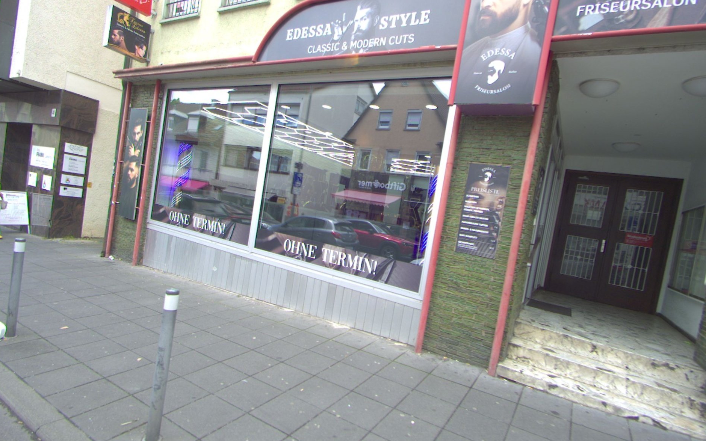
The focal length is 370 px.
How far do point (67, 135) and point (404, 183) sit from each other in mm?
10435

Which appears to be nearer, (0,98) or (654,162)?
(654,162)

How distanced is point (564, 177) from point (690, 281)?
2620 mm

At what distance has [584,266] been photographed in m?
8.31

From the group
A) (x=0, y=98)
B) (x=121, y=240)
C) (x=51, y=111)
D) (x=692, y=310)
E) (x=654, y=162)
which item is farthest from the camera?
(x=0, y=98)

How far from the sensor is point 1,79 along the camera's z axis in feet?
30.3

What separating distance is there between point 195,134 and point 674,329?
8973 millimetres

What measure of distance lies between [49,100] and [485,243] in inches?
447

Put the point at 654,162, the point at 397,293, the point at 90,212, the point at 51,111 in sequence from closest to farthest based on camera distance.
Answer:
1. the point at 397,293
2. the point at 654,162
3. the point at 51,111
4. the point at 90,212

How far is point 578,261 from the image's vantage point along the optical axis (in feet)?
27.3

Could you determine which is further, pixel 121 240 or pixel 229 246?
pixel 121 240

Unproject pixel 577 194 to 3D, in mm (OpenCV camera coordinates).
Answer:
(4408, -482, 7282)

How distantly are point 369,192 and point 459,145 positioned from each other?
582 cm

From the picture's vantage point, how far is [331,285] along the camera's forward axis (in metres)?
4.94

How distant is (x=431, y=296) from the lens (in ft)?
13.4

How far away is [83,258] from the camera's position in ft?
24.6

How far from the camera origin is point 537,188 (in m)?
3.79

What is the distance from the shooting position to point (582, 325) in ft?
15.1

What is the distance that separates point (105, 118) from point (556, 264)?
11.8 m

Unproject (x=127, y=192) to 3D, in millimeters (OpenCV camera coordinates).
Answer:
(-4524, -536, 7459)

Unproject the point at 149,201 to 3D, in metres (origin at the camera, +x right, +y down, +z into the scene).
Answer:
(-3.93, -0.35, 7.19)

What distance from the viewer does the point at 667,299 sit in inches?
248

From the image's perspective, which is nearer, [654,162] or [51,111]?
[654,162]
